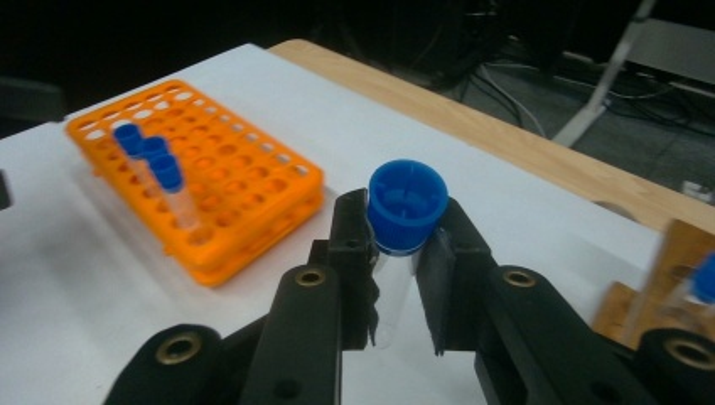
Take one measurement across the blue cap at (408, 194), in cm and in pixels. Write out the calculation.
True size ≈ 2.3 cm
Edges: (408, 161), (408, 253)
Size in the image = 253 - 161 = 92 px
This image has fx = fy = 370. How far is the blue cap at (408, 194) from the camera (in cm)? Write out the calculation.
Distance from the camera = focal length × true size / size in the image = 370 × 2.3 / 92 = 9.2 cm
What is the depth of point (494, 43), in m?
1.860
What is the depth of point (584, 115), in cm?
148.2
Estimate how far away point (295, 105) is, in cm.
45.9
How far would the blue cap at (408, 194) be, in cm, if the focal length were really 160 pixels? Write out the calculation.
Distance from the camera = focal length × true size / size in the image = 160 × 2.3 / 92 = 4.0 cm
